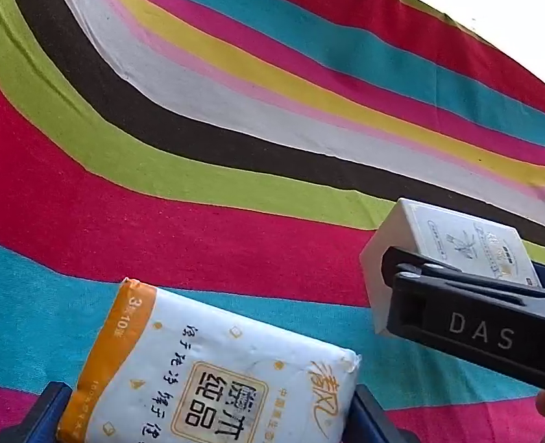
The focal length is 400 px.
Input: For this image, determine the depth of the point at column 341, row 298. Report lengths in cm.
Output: around 23.2 centimeters
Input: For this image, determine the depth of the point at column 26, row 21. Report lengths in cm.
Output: around 16.7 centimeters
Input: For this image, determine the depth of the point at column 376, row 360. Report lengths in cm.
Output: around 20.8 centimeters
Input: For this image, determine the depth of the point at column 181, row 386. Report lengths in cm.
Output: around 9.2 centimeters
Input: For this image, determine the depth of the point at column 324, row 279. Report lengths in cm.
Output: around 23.8 centimeters
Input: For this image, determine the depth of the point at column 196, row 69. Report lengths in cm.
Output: around 33.2 centimeters
